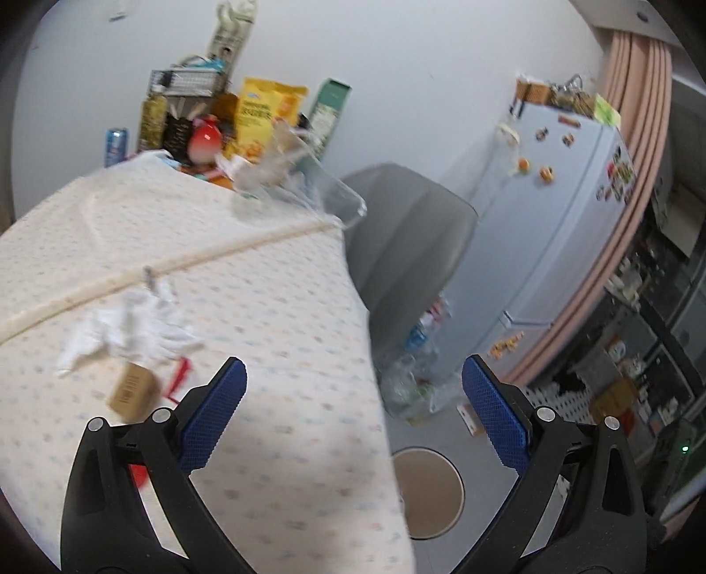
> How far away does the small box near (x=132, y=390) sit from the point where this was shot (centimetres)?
About 14.1 centimetres.
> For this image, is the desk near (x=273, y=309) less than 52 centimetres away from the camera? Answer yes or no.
yes
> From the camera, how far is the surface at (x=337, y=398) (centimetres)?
Its depth is about 25.1 centimetres.
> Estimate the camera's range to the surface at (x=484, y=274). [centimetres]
About 105.0 centimetres from the camera.
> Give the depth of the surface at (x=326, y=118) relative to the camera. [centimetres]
It's 80.3 centimetres away.
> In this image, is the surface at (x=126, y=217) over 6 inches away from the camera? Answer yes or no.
yes
